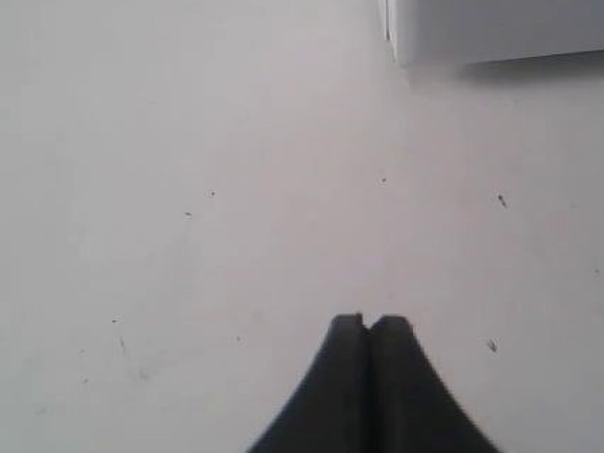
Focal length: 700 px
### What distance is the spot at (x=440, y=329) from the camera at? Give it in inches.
9.2 in

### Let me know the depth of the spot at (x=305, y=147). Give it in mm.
307 mm

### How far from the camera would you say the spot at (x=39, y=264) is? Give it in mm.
272 mm

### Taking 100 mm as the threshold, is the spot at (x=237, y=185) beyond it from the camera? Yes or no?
yes

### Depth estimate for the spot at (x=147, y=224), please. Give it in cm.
28.2 cm

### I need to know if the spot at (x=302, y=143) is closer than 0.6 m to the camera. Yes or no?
yes

